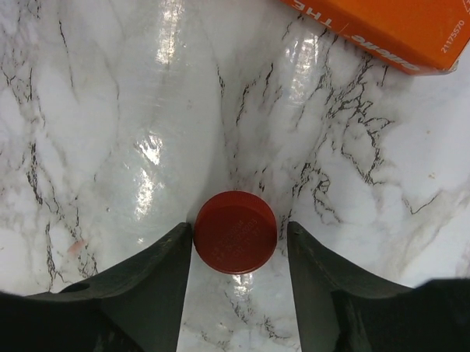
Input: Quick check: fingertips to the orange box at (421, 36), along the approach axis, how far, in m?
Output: 0.023m.
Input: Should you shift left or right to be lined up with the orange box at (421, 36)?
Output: Confirmed: right.
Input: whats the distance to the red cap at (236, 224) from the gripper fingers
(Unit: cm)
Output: Around 1.1cm to the red cap at (236, 224).
